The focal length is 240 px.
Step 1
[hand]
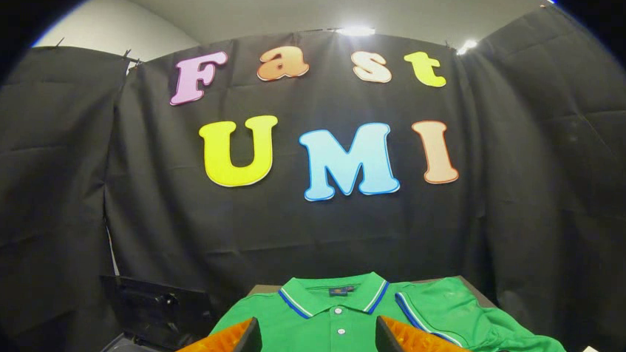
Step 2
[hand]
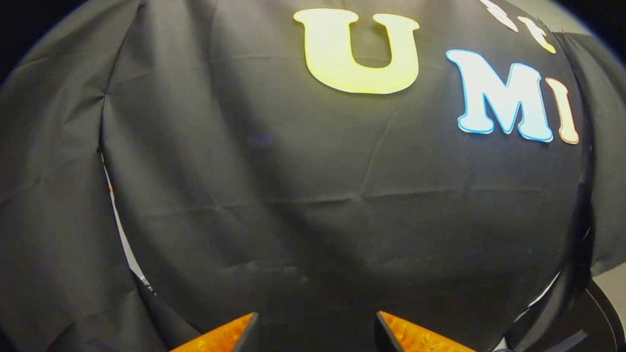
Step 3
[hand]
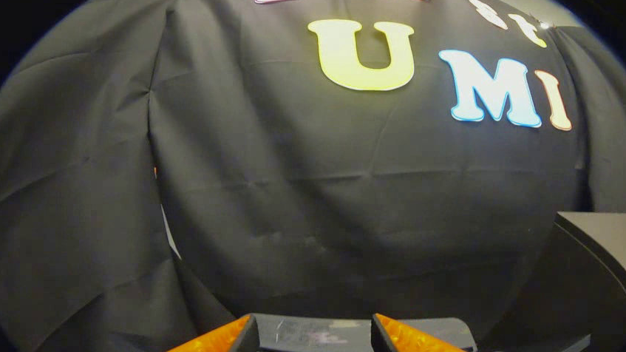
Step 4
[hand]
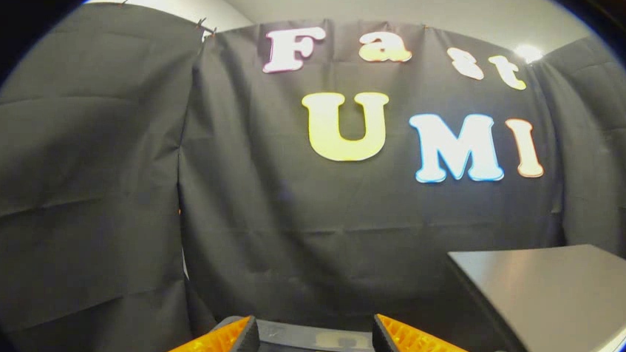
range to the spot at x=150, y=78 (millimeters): 719
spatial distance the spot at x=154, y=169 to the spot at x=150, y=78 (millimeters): 436
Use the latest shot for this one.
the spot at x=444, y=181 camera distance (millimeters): 795
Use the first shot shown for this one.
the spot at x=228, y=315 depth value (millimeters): 266
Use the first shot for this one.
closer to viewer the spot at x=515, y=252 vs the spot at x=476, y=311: spot at x=476, y=311
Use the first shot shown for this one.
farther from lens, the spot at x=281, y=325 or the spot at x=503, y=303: spot at x=503, y=303
